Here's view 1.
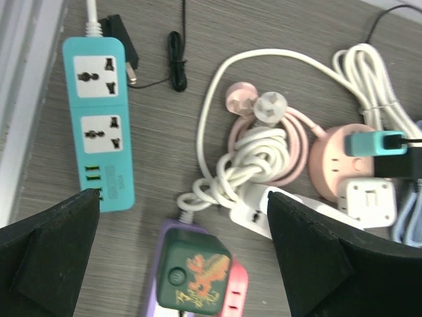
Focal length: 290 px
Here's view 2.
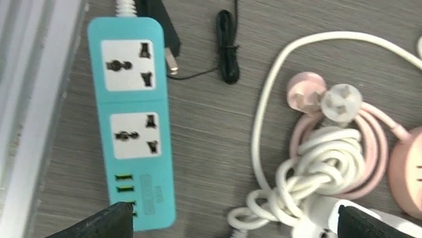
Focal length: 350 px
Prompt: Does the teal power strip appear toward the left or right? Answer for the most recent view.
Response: Left.

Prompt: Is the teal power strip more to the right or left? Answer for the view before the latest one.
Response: Left.

